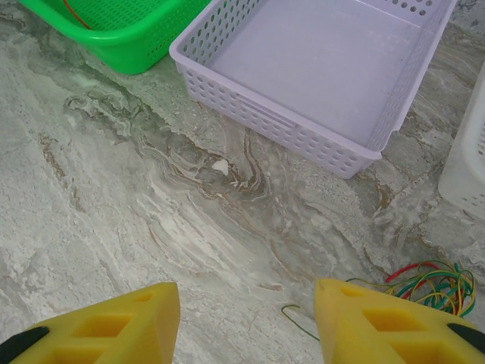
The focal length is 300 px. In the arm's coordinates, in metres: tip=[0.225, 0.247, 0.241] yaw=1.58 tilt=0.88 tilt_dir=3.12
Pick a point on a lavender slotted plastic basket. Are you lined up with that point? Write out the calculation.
Lavender slotted plastic basket: pixel (273, 125)
Where the gripper would land if it went straight down: (239, 311)
Offset right in the image ≈ 0.041 m
Offset up in the image ≈ 0.194 m
Image right, in the arm's axes = (cos(yaw), sin(yaw)) = (cos(1.58), sin(1.58)) = (-0.009, 1.000)
Image up, in the arm's axes = (-sin(yaw), cos(yaw)) = (-1.000, -0.009)
Move = offset right * image right + offset up * image up = 0.041 * (-0.009, 1.000) + 0.194 * (-1.000, -0.009) = (-0.194, 0.039) m
Target = tip + move = (0.225, 0.247) + (-0.194, 0.039) = (0.031, 0.286) m
Distance to move = sqrt((-0.194)^2 + 0.039^2) = 0.198 m
Lined up (within 0.02 m)? 0.198 >= 0.02, so no
